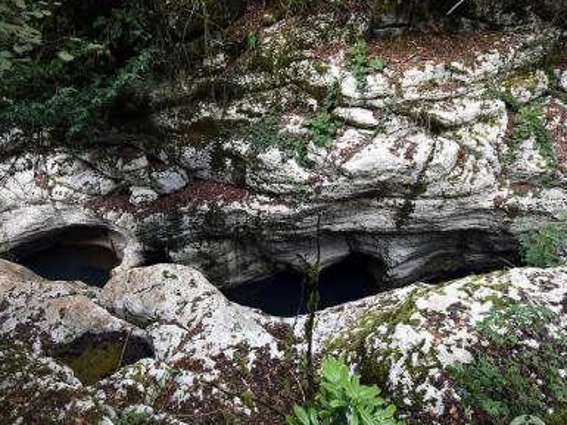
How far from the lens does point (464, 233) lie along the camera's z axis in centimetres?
717

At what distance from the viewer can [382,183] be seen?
649cm

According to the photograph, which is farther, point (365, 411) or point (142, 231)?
point (142, 231)

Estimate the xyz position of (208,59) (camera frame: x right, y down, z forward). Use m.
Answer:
(-1.38, -2.82, 7.16)

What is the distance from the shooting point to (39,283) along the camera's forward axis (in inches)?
245

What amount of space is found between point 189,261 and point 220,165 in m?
2.04

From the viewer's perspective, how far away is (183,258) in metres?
7.95

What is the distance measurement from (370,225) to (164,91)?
4.49 meters

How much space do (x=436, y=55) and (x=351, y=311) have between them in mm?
4615

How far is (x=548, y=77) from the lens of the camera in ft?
21.9

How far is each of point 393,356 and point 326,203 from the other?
3334mm

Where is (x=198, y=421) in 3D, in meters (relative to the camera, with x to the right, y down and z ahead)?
(-0.75, 1.82, 3.69)

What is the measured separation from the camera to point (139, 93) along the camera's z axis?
288 inches

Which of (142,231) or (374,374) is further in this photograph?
(142,231)

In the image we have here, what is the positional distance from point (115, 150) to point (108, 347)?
13.4 feet

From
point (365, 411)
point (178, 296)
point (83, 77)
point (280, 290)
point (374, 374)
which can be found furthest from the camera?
point (280, 290)

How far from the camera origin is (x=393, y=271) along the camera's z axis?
7.78 m

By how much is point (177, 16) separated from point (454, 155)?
520 centimetres

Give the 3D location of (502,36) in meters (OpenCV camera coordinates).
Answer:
(3.89, -3.15, 6.90)

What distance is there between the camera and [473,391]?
3.44m

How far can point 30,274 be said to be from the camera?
278 inches

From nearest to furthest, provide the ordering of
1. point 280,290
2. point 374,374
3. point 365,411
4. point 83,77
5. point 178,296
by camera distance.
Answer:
1. point 365,411
2. point 374,374
3. point 178,296
4. point 83,77
5. point 280,290

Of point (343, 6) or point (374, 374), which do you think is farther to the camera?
point (343, 6)
